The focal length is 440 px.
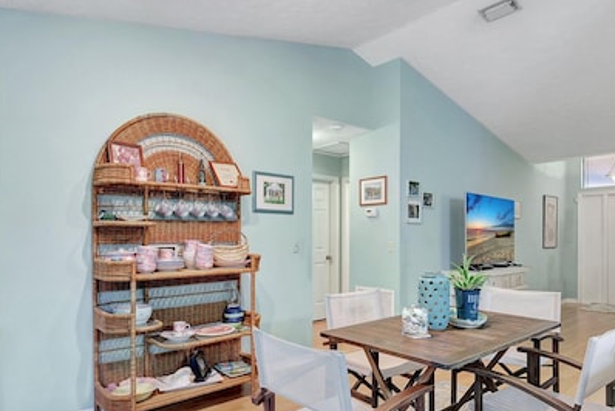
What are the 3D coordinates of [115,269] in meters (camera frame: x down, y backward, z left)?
(0.37, -2.47, 1.11)

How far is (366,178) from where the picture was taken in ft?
15.3

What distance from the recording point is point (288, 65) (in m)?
3.71

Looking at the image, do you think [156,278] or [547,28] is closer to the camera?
[156,278]

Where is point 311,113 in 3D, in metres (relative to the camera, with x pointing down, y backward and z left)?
(-0.77, -3.87, -0.03)

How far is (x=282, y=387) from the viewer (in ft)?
4.93

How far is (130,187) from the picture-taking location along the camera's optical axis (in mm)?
2829

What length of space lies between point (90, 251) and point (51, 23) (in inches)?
52.4

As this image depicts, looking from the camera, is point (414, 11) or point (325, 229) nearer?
point (414, 11)

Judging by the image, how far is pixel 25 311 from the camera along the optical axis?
7.98 ft

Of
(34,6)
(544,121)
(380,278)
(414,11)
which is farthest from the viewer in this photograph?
(544,121)

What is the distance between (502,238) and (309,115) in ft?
11.3

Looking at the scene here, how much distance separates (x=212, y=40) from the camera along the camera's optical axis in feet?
10.8

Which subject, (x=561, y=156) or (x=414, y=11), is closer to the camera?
(x=414, y=11)

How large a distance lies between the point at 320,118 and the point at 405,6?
3.61ft

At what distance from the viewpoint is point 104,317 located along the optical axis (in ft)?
8.26

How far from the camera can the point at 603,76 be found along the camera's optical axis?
4314mm

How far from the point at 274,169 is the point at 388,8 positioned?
1.42 meters

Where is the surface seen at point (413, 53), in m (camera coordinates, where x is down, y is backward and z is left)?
(-1.44, -4.40, -1.01)

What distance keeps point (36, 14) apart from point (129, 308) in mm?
1750

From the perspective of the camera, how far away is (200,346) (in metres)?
3.06

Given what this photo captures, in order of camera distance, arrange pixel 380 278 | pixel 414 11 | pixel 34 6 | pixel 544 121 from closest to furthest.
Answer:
pixel 34 6
pixel 414 11
pixel 380 278
pixel 544 121

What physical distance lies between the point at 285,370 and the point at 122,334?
1601mm
